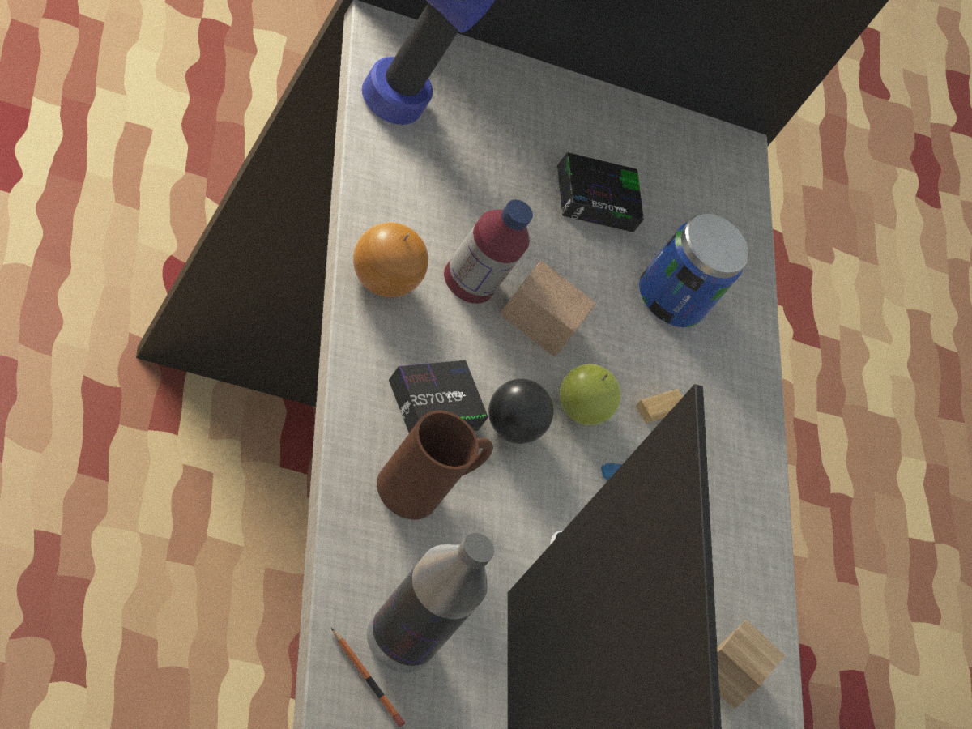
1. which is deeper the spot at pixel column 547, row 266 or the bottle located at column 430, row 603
the spot at pixel column 547, row 266
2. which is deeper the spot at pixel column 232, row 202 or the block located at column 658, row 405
the spot at pixel column 232, row 202
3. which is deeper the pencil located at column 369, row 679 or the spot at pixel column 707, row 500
the pencil located at column 369, row 679
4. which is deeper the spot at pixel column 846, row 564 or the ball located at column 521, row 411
the spot at pixel column 846, row 564
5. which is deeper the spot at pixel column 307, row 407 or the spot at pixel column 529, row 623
the spot at pixel column 307, row 407
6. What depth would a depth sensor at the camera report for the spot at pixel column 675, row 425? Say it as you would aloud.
two hundred eleven centimetres
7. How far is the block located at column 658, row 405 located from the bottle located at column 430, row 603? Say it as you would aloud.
forty-nine centimetres
